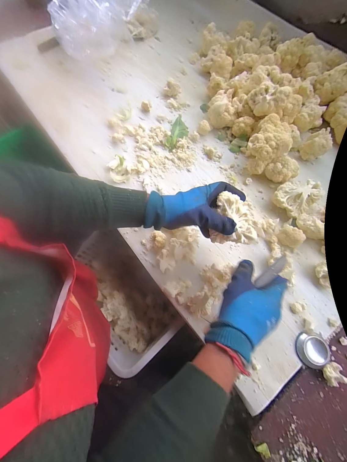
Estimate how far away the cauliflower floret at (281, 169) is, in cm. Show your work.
Opposite edges: (266, 177), (297, 162)
Physical size ≈ 9.4 cm
Size in the image = sqrt((297 - 266)^2 + (177 - 162)^2) = 34 px
Focal length ≈ 200 px
Distance from the camera = focal length * physical size / size in the image = 200 * 9.4 / 34 = 55.3 cm
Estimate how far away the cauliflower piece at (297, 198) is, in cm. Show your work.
Opposite edges: (280, 208), (313, 181)
Physical size ≈ 11.2 cm
Size in the image = sqrt((313 - 280)^2 + (208 - 181)^2) = 43 px
Distance from the camera = focal length * physical size / size in the image = 200 * 11.2 / 43 = 52.1 cm
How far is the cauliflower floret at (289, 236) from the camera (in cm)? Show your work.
Opposite edges: (279, 229), (302, 243)
Physical size ≈ 6.4 cm
Size in the image = sqrt((302 - 279)^2 + (243 - 229)^2) = 27 px
Distance from the camera = focal length * physical size / size in the image = 200 * 6.4 / 27 = 47.4 cm
